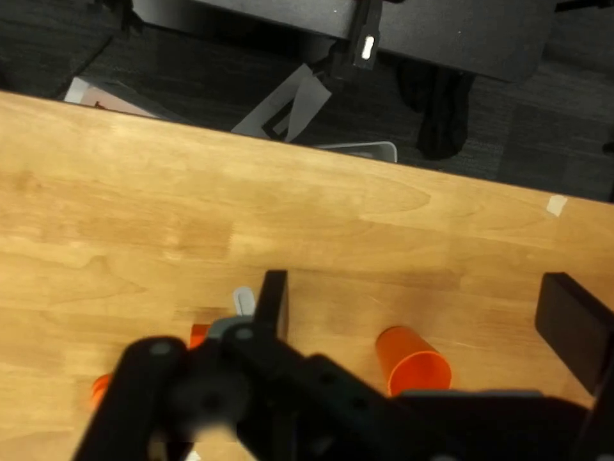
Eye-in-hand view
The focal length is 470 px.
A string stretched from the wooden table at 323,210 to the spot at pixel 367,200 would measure 53 mm.
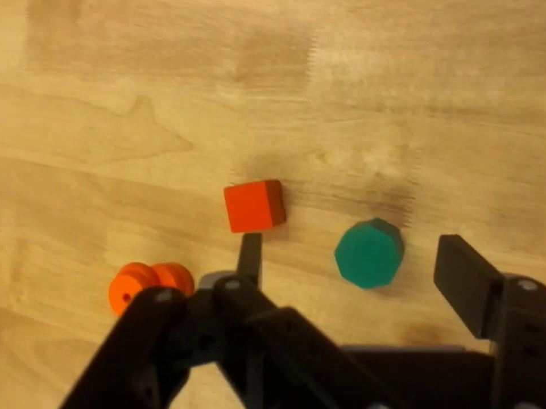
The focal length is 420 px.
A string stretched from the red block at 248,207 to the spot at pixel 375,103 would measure 109 mm.
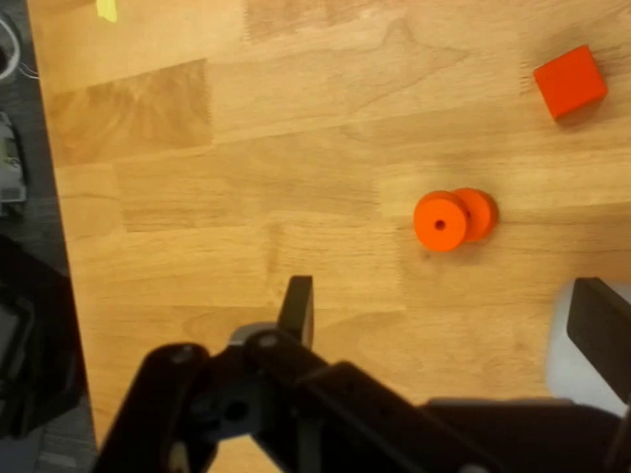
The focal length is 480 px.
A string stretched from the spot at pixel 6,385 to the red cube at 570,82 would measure 1558 mm.
